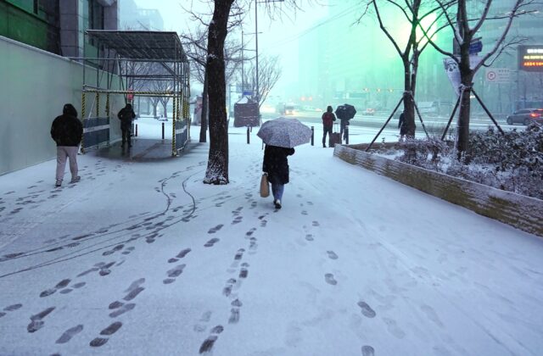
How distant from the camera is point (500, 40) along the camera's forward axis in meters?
11.8

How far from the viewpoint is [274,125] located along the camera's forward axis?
812cm

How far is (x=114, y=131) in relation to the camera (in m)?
23.3

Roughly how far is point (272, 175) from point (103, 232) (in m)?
2.91

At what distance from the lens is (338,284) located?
4770 millimetres

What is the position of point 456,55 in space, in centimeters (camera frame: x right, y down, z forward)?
(487, -322, 1258)

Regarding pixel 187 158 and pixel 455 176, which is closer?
pixel 455 176

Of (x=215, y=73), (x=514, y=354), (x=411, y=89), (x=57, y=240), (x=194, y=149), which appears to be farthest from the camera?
(x=194, y=149)

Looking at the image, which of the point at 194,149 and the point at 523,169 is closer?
the point at 523,169

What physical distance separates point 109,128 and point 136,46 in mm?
3950

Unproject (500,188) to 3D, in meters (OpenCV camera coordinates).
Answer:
(3.99, 0.19, 8.37)

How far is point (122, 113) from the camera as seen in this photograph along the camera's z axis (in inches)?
755

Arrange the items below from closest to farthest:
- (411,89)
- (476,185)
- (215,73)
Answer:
(476,185), (215,73), (411,89)

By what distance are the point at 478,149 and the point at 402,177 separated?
2.51 meters

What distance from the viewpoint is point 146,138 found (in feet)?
85.3

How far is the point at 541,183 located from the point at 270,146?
14.6 feet

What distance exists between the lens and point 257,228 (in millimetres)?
7000

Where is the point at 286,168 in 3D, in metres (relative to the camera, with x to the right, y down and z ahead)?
(0.25, -0.17, 8.15)

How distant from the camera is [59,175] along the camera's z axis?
10.1 metres

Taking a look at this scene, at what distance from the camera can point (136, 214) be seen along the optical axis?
781 cm

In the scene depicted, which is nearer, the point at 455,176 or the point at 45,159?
the point at 455,176

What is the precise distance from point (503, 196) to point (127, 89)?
2112 cm

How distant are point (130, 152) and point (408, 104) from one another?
1015 centimetres
